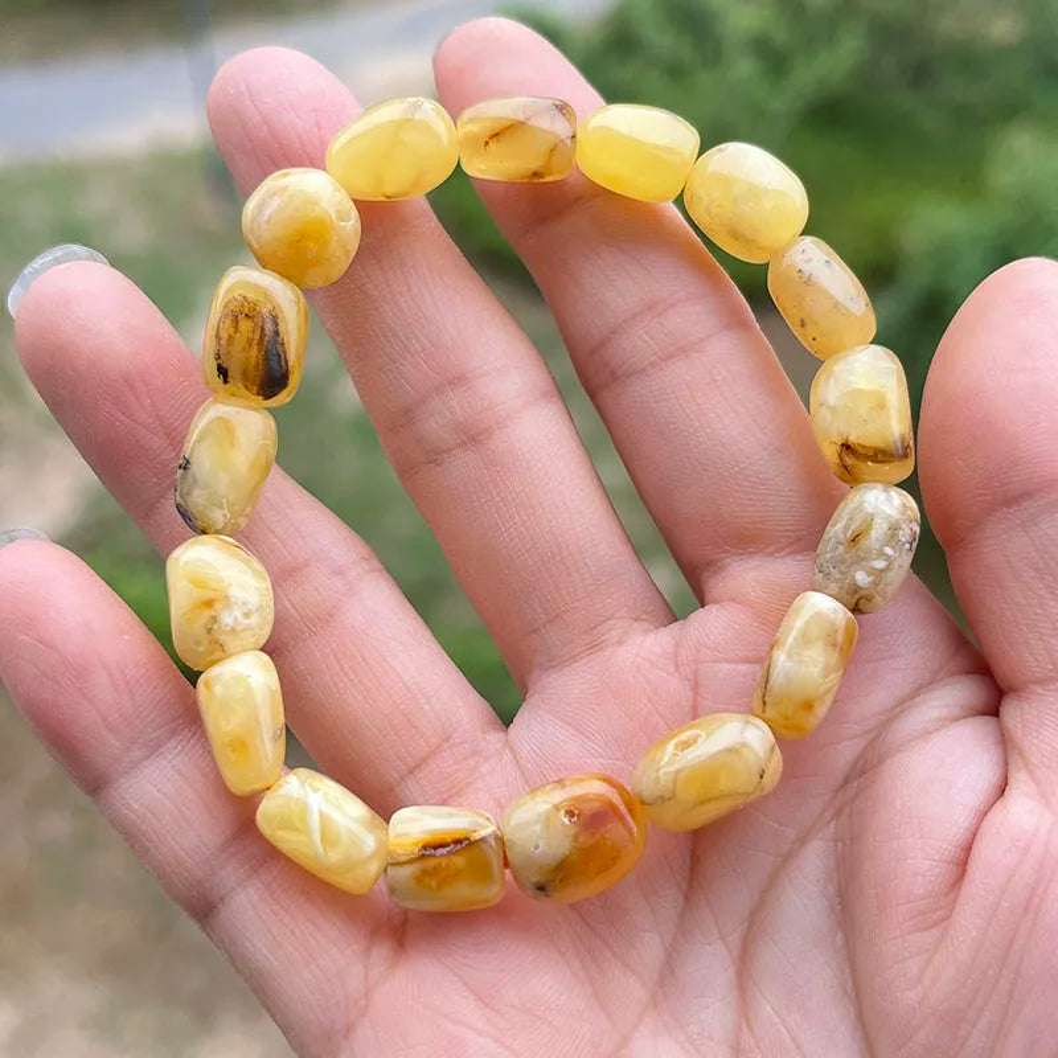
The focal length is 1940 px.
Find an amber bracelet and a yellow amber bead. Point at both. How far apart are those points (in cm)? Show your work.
Amber bracelet: pixel (245, 442), depth ≈ 18.5 cm
Yellow amber bead: pixel (706, 770), depth ≈ 17.5 cm
Gap across the image ≈ 5.2 cm
Depth gap = 18.5 - 17.5 = 1.0 cm
Total distance = sqrt(gap across the image^2 + depth gap^2) = sqrt(5.2^2 + 1.0^2) = 5.3 cm
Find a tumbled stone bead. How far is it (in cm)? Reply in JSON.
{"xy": [804, 665], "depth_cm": 17.5}
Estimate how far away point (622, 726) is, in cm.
18.6
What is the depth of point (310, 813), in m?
0.176
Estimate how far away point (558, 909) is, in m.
0.180
